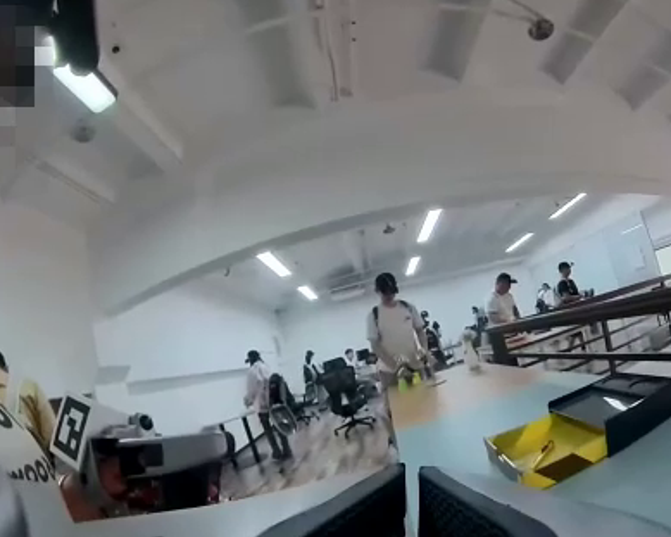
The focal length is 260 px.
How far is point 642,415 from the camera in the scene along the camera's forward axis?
0.214 m

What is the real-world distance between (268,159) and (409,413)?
2.284 m

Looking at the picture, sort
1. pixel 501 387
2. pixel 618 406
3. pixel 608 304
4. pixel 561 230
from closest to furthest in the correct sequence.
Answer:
1. pixel 618 406
2. pixel 608 304
3. pixel 501 387
4. pixel 561 230

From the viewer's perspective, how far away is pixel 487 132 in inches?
88.28

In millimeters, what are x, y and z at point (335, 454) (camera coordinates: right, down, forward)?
(-116, 2235, 2714)

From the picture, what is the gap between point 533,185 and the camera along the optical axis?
2091mm

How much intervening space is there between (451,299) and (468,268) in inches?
27.91

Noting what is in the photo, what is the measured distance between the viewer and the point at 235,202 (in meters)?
2.327

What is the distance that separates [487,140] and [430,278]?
2886mm

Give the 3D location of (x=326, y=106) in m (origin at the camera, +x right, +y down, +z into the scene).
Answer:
(-0.140, -1.513, 2.438)

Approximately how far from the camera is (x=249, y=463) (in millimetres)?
3236

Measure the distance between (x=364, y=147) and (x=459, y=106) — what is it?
1088 millimetres

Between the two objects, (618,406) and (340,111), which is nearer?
(618,406)

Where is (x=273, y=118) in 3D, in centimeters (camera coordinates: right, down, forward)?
(-61.5, -139.5, 247.3)

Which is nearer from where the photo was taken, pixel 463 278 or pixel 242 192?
pixel 242 192

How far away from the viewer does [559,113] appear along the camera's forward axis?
7.429ft

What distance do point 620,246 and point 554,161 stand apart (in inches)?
123.60

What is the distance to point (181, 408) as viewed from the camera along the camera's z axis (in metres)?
3.080

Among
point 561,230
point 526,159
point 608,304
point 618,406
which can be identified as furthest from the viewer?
point 561,230

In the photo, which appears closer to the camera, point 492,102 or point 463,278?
point 492,102

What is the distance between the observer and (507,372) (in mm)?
1125

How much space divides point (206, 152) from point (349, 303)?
3501 millimetres

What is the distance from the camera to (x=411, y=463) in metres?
0.546
